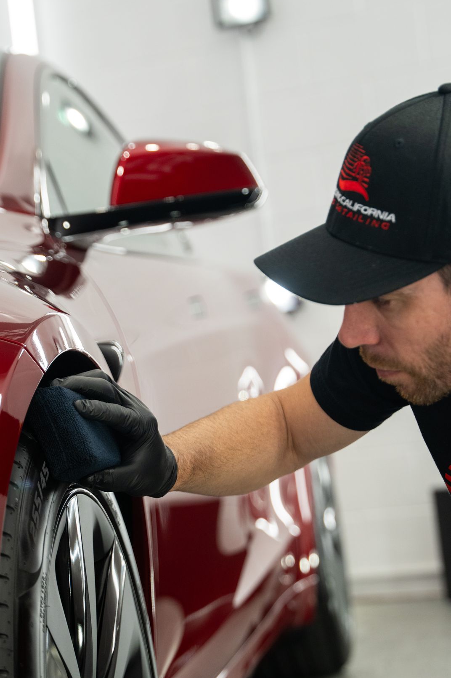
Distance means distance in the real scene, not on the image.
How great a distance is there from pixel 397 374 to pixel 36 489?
21.7 inches

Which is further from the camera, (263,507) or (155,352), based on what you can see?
(263,507)

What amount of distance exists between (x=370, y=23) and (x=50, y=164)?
305 centimetres

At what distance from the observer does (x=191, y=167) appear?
175cm

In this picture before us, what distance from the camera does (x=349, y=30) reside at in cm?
452

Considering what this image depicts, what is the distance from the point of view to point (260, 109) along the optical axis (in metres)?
4.60

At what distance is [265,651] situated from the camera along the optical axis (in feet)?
7.30

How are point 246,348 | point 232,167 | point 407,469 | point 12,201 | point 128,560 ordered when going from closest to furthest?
1. point 128,560
2. point 12,201
3. point 232,167
4. point 246,348
5. point 407,469

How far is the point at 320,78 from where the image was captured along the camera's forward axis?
455cm

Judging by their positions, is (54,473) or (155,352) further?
(155,352)

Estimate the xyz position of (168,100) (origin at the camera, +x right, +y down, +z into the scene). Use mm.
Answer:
(-239, -983, 4683)

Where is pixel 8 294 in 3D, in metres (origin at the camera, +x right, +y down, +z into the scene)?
(-0.20, -0.04, 1.02)

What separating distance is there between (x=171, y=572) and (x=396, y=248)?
50 cm

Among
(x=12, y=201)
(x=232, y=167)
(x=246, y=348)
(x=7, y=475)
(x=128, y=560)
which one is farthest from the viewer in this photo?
(x=246, y=348)

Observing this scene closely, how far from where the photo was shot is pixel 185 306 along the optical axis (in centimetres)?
181

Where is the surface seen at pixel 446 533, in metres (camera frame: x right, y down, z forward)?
(0.78, 0.69, 4.00)

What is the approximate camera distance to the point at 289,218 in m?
4.62

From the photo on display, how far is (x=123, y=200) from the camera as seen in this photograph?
5.51ft

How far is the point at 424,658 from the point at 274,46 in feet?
8.24

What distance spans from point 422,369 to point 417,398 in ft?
0.19

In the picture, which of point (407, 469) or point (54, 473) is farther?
point (407, 469)

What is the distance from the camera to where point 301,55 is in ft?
15.0

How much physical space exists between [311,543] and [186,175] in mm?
1105
